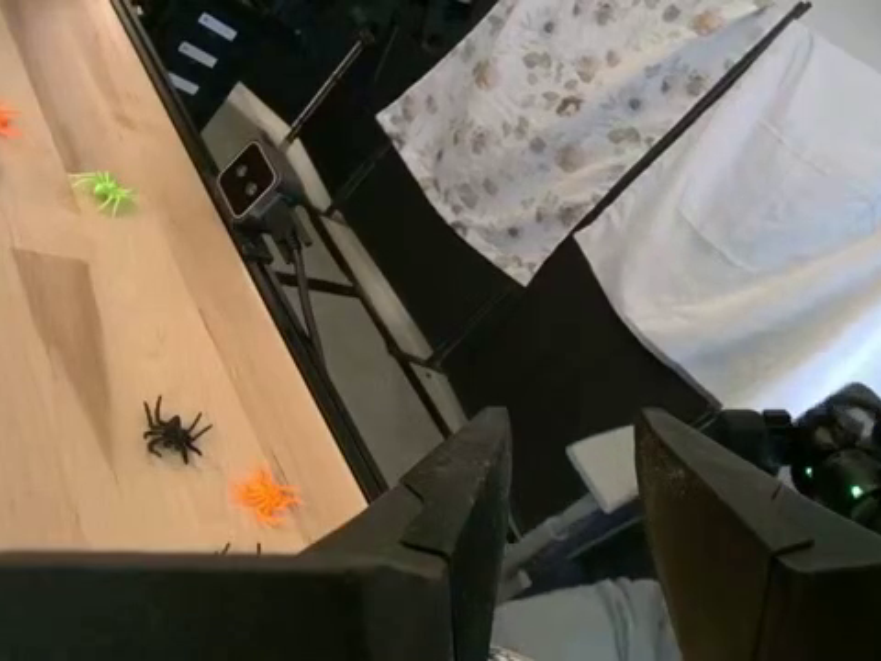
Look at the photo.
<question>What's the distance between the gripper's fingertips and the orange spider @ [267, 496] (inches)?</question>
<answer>8.8</answer>
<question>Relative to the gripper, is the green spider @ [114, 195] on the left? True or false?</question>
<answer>True.</answer>
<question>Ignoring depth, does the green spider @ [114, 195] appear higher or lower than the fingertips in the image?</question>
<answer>Higher.</answer>
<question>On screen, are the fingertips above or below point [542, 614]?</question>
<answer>Above.</answer>
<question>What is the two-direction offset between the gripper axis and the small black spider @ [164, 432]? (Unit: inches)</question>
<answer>left by 6.7, then down by 2.9</answer>
